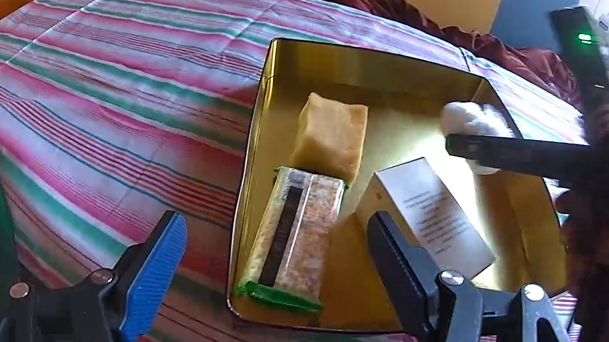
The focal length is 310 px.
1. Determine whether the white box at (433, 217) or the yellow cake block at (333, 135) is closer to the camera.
The white box is nearer the lens.
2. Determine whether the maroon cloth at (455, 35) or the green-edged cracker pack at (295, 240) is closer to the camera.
The green-edged cracker pack is nearer the lens.
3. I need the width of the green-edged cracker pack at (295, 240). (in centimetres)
Best guess: 4.8 centimetres.
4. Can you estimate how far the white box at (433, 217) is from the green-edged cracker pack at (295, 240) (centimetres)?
I'd say 9.2 centimetres.
